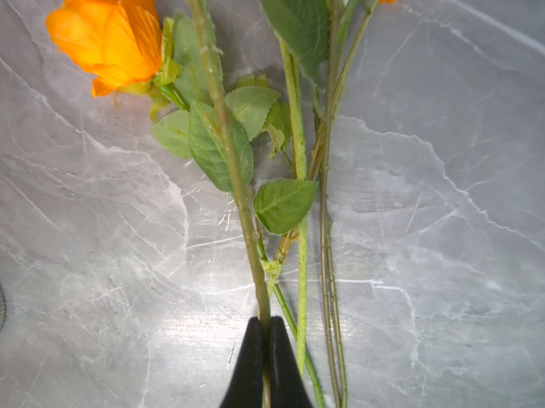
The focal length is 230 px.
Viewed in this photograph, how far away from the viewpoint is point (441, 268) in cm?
17.7

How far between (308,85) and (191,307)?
0.190 m

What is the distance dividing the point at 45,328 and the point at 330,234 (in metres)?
0.260

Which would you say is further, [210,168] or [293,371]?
[210,168]

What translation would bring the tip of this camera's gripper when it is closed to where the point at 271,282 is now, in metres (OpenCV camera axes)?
(0.002, 0.005, 0.072)

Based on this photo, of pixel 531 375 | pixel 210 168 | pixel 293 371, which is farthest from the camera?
pixel 531 375

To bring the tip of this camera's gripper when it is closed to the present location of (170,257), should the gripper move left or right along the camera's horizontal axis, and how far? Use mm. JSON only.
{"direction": "left", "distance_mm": 82}

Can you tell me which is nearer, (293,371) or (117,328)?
(293,371)

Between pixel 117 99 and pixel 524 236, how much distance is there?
1.067 ft

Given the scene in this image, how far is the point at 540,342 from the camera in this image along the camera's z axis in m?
0.177

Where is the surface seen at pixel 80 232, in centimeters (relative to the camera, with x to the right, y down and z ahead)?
(-16.3, 2.2, 19.2)

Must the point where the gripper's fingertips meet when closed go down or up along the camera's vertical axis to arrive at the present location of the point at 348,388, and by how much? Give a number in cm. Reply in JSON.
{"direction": "down", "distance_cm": 9.1}

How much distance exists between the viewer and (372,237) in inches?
7.00

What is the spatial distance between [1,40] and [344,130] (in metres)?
0.290

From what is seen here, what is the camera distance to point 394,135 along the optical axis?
0.171m

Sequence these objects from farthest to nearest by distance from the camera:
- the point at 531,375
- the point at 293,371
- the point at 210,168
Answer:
the point at 531,375 → the point at 210,168 → the point at 293,371

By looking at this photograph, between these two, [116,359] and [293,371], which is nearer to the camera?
[293,371]

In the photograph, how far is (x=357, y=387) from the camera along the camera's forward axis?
18.9cm

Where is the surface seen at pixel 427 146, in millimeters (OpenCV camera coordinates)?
(114, -40, 170)

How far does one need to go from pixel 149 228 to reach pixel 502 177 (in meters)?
0.271

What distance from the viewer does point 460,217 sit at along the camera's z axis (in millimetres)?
173

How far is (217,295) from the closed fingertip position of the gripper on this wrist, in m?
0.105

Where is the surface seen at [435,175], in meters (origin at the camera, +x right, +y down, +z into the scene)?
(0.120, -0.020, 0.171)

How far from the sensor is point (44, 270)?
197mm

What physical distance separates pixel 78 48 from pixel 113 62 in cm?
2.0

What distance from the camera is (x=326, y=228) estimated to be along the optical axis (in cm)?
17.8

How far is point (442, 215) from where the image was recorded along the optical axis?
17.4 centimetres
